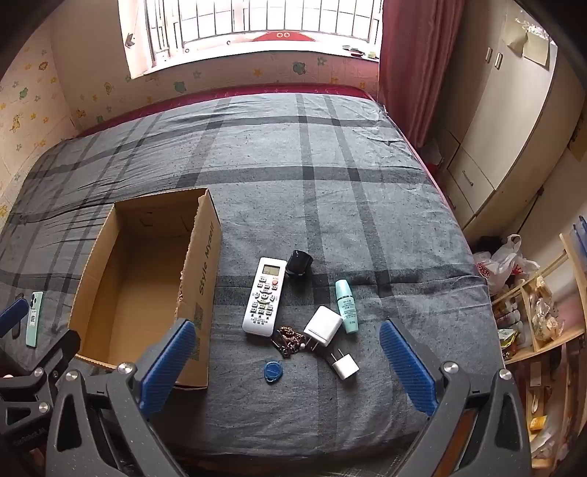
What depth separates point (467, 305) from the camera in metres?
0.325

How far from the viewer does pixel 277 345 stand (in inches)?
12.73

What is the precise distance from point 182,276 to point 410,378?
0.833 feet

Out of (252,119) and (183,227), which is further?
(252,119)

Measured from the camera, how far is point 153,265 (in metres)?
0.389

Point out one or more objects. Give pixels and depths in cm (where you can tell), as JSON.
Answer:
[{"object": "black cap", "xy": [299, 263], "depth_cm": 36.4}, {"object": "pale green bottle", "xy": [346, 306], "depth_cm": 33.4}, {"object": "white remote control", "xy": [265, 296], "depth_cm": 34.8}, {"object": "brown chain", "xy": [288, 339]}, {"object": "blue round tag", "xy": [272, 371], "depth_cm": 29.4}, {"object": "grey plaid bedspread", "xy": [330, 206], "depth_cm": 46.8}]

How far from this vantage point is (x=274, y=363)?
302 millimetres

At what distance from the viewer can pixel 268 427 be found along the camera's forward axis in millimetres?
249

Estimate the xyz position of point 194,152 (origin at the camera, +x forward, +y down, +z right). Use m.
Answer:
(0.586, -0.308, -0.287)

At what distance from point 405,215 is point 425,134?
1001 millimetres

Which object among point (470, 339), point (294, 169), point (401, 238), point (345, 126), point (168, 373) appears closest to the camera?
point (168, 373)

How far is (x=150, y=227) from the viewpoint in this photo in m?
0.403

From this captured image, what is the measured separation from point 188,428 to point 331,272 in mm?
350

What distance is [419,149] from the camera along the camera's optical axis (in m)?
1.147

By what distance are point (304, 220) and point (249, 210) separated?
11.8cm

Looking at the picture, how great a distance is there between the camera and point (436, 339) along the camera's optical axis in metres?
0.304

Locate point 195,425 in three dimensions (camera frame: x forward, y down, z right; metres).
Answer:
(0.242, 0.254, -0.140)

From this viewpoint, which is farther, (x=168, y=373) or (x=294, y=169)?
(x=294, y=169)
